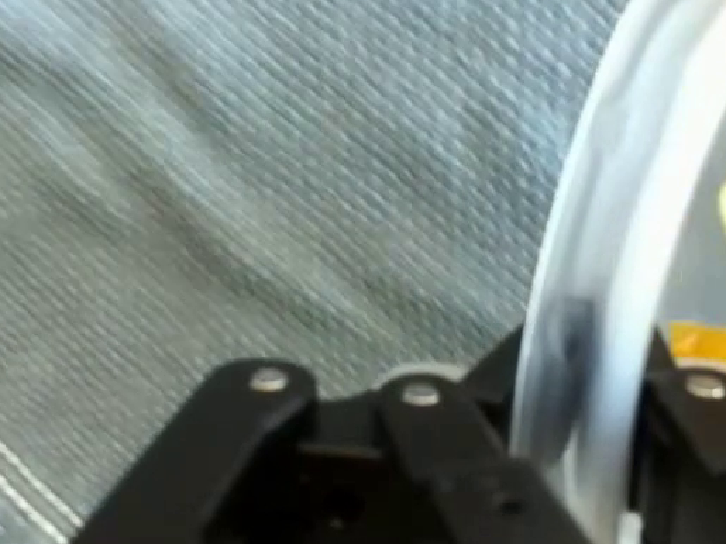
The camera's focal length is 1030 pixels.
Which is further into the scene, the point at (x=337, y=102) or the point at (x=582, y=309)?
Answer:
the point at (x=337, y=102)
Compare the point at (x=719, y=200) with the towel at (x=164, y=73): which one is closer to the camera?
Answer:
the point at (x=719, y=200)
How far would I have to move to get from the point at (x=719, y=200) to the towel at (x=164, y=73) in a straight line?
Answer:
7.4 in
